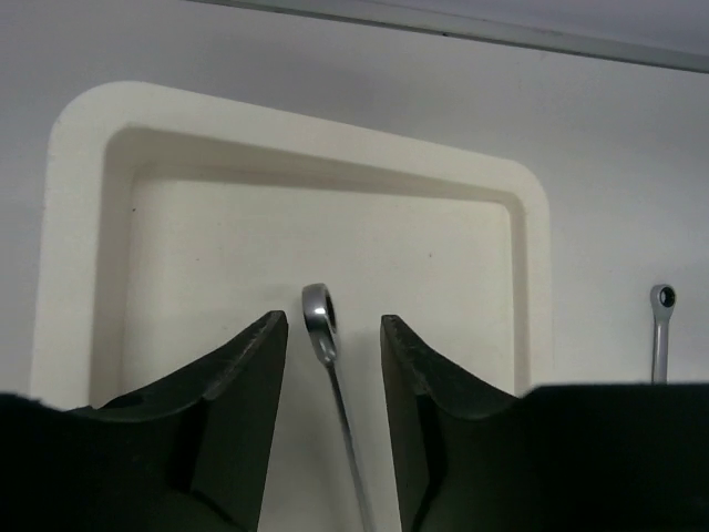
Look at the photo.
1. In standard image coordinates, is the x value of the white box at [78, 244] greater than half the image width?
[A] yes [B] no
B
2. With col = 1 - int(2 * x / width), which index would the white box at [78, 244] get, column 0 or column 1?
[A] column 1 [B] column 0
A
